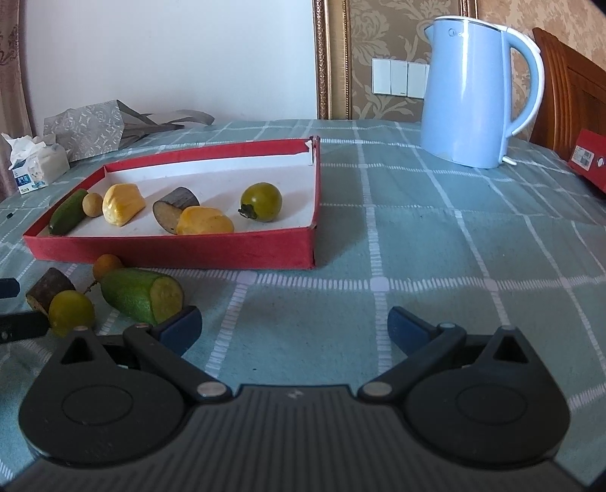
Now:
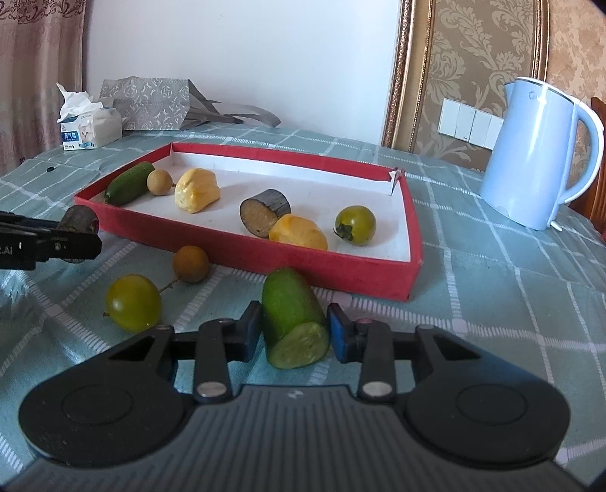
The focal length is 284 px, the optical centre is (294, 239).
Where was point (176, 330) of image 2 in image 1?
[102, 332]
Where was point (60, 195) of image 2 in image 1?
[19, 237]
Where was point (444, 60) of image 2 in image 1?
[365, 21]
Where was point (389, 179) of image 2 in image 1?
[307, 149]
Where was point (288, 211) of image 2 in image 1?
[194, 204]
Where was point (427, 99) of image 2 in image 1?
[355, 63]
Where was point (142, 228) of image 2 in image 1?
[74, 249]
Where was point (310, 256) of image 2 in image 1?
[201, 242]
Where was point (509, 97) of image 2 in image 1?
[431, 40]
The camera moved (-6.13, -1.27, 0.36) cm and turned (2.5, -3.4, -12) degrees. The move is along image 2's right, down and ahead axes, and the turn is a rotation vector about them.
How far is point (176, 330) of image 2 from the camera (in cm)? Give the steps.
Match in image 1: (102, 332)
Lens distortion: too large to triangulate
Depth by eye ≈ 15.7 cm
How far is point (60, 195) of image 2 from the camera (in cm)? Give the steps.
Match in image 1: (19, 237)
Lens distortion: too large to triangulate
Depth by eye ≈ 28.9 cm
